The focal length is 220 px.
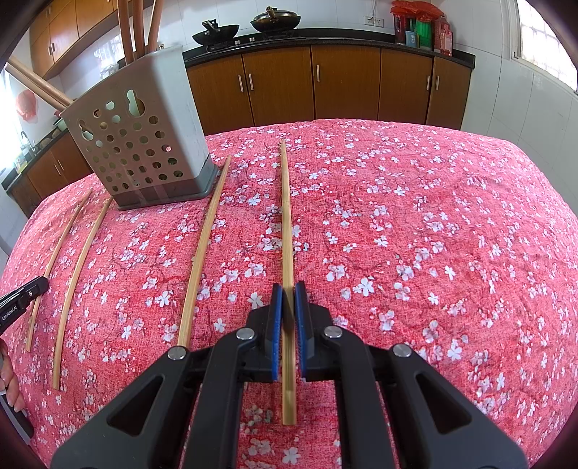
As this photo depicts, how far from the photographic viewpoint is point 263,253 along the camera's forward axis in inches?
5.93

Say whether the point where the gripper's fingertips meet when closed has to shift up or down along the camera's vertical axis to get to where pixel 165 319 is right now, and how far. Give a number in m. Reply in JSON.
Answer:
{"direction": "down", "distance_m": 0.019}

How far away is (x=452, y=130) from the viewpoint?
0.934 feet

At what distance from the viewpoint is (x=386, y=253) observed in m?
0.140

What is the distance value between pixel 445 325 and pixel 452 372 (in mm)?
30

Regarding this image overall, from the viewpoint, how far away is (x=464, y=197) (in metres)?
0.171

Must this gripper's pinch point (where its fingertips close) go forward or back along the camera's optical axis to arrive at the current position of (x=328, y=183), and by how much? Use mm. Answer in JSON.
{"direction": "forward", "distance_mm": 66}

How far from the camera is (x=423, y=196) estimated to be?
176mm

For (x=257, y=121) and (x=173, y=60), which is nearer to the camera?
(x=173, y=60)

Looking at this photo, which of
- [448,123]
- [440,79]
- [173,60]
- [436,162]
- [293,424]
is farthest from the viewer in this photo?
[448,123]

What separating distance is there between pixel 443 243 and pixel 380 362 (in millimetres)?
120

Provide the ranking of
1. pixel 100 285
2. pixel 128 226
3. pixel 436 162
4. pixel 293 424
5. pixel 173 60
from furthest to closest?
pixel 436 162 > pixel 128 226 > pixel 100 285 > pixel 173 60 > pixel 293 424

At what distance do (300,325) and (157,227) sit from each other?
163 mm

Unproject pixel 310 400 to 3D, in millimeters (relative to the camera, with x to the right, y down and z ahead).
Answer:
(11, 82, 88)

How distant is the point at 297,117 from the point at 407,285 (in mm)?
1352

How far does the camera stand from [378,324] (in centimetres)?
11.0

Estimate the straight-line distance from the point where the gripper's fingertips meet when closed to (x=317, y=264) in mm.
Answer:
27

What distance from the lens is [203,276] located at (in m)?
0.143

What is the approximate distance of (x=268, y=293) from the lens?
13.1cm

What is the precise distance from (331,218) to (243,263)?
0.073 metres

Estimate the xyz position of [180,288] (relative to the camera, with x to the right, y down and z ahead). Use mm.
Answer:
(-74, 37, 137)

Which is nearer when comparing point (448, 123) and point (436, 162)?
point (436, 162)

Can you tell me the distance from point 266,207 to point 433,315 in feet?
0.481

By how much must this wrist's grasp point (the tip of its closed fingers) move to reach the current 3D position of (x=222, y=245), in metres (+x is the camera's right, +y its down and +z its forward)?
(-0.049, -0.028, 0.029)

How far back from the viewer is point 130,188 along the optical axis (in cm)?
18.8

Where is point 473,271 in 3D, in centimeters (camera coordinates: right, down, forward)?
(13.4, 2.7, 11.9)

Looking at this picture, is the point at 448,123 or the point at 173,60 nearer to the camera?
the point at 173,60
